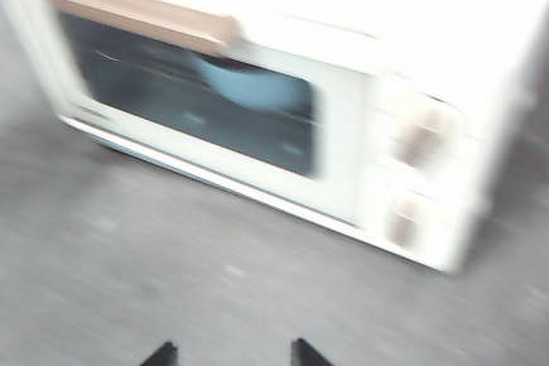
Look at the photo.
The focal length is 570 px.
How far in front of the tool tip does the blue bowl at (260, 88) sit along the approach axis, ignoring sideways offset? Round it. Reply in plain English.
Ignoring sideways offset, the blue bowl at (260, 88) is ahead of the fingertips along the gripper's pointing direction by 0.29 metres.
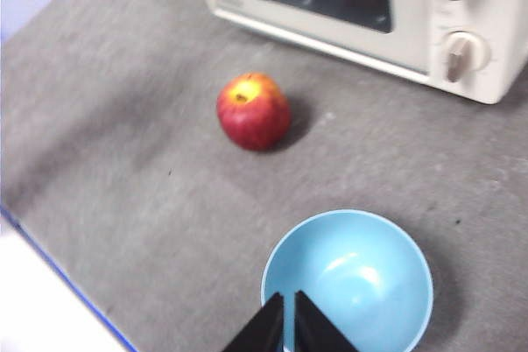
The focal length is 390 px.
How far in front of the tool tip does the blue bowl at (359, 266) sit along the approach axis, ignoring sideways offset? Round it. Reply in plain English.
Ignoring sideways offset, the blue bowl at (359, 266) is ahead of the fingertips along the gripper's pointing direction by 0.18 metres.
